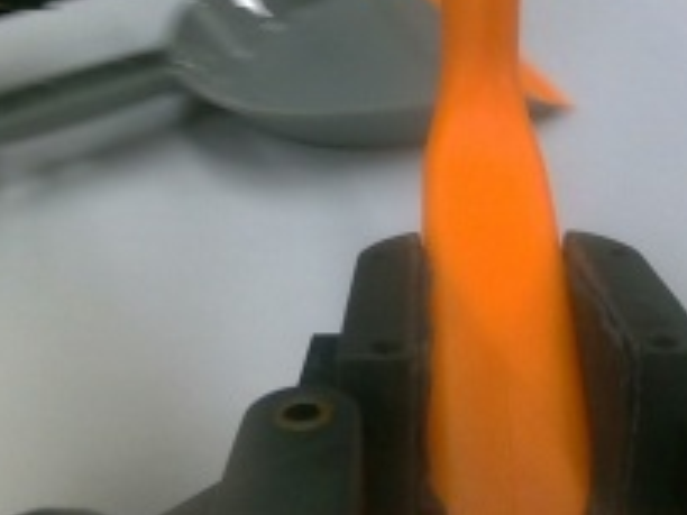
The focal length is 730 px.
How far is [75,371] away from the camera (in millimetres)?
261

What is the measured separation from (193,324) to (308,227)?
58 millimetres

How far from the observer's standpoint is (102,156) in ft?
1.16

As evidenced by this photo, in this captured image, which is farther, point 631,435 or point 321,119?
point 321,119

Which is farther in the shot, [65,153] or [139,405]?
[65,153]

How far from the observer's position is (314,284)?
0.869ft

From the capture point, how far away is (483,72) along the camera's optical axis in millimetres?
94

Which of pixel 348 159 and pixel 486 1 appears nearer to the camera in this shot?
pixel 486 1

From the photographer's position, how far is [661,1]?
1.157ft

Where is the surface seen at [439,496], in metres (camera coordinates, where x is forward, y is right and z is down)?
(0.080, 0.011, 0.026)

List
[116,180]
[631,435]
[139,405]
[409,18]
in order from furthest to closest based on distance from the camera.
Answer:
[409,18]
[116,180]
[139,405]
[631,435]

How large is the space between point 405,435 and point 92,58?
1.358ft

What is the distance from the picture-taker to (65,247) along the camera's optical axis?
0.31 m

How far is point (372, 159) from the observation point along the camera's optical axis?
1.016ft

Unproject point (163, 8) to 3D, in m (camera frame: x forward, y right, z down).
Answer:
(0.471, -0.111, -0.156)

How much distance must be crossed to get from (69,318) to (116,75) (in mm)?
112

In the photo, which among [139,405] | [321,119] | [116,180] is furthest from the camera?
[116,180]

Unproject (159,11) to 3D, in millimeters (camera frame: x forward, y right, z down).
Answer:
(467, -112, -153)

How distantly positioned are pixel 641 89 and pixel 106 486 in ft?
0.85

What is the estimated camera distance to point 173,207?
0.32 metres

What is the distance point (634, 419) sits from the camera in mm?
74

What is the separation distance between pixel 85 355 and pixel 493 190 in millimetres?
210

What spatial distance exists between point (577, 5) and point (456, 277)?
32.4 cm
